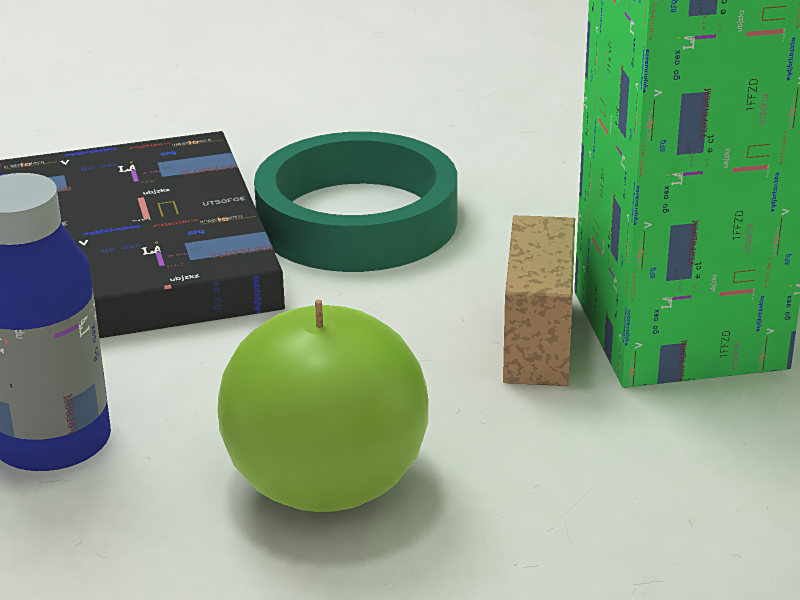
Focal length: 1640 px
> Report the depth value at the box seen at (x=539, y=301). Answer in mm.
646
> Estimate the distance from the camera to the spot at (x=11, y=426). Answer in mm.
615
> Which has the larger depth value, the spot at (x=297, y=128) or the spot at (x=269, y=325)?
spot at (x=297, y=128)
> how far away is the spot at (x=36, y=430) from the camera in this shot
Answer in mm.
614
